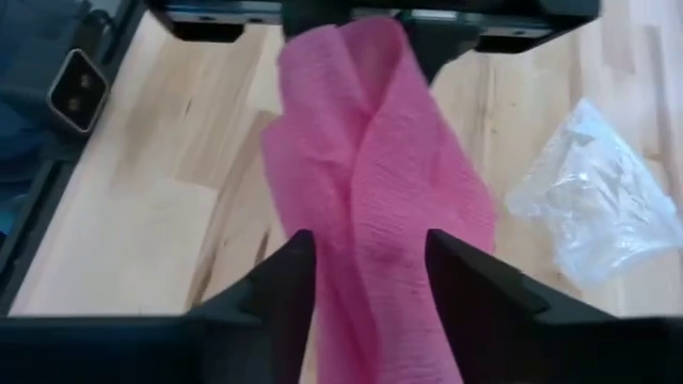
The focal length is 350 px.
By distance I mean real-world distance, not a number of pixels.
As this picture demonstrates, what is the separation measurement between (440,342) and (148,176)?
227 mm

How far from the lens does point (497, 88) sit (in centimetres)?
33.9

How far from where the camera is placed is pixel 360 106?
0.405ft

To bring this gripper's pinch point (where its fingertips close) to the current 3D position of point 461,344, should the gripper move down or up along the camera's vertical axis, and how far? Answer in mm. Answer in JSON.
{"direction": "down", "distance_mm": 18}

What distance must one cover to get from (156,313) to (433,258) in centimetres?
20.4

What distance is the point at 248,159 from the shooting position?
0.875 feet

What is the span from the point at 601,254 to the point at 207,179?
34.5 centimetres

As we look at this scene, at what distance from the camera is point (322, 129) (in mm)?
119

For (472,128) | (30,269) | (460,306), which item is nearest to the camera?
(460,306)

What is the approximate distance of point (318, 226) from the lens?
4.44 inches

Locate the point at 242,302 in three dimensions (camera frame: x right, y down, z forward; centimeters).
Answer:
(-1.8, 2.0, 6.2)

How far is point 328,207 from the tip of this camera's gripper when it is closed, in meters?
0.020

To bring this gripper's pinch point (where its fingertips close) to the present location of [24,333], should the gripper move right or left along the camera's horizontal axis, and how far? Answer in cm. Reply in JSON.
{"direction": "left", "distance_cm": 4.1}

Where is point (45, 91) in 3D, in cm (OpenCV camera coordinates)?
(-17.2, -5.8, 19.9)

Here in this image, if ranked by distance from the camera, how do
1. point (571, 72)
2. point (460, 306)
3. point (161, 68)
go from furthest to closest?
point (571, 72)
point (161, 68)
point (460, 306)

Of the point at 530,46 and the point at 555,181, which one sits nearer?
the point at 530,46

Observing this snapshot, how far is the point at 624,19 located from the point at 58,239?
603 mm

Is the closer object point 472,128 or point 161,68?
point 161,68

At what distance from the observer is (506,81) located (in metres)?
0.344

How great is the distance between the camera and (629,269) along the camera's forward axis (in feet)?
1.024

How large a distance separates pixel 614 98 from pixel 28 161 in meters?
0.536

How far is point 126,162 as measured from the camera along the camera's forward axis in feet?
0.810

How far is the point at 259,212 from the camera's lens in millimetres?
257

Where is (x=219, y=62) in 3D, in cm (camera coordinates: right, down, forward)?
(-10.0, -10.5, 28.3)

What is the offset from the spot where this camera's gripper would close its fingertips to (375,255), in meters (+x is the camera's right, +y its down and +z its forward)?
(0.000, 0.002, -0.002)

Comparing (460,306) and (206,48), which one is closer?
(460,306)

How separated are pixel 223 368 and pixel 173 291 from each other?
0.218 m
